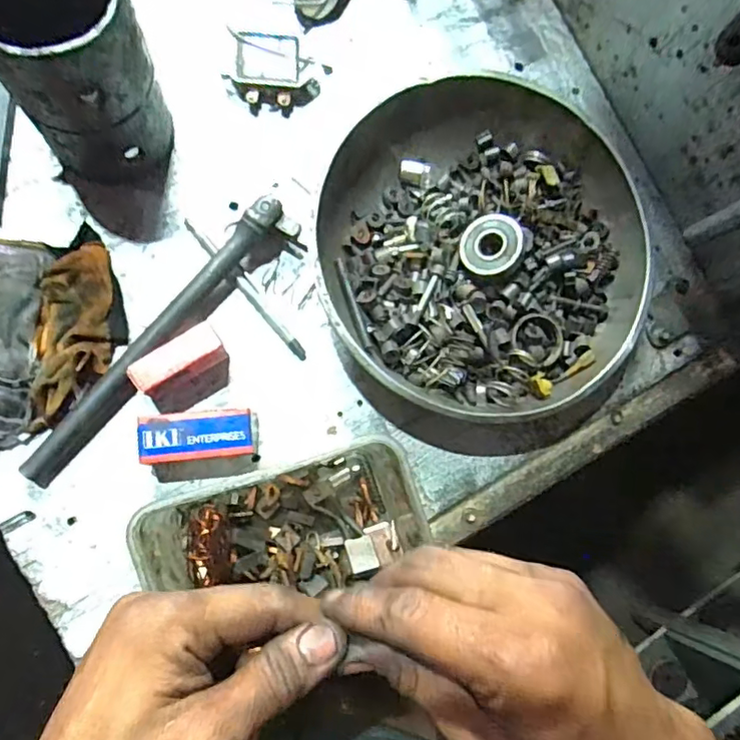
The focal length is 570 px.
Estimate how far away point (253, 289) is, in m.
0.416
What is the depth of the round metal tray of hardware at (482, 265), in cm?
42.5
